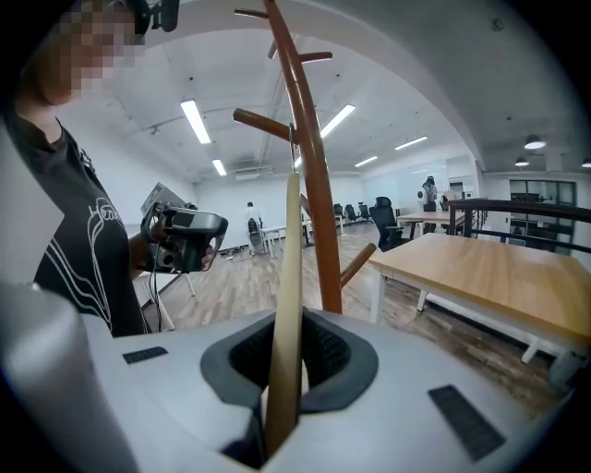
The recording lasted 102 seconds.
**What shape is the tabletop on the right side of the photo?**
The tabletop is rectangular.

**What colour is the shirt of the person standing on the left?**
Black

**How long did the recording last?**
The recording lasted 102 seconds.

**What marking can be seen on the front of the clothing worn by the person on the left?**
There are pale curving lines and some lettering on it.

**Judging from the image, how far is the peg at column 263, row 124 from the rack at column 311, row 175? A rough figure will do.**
Around 9 cm

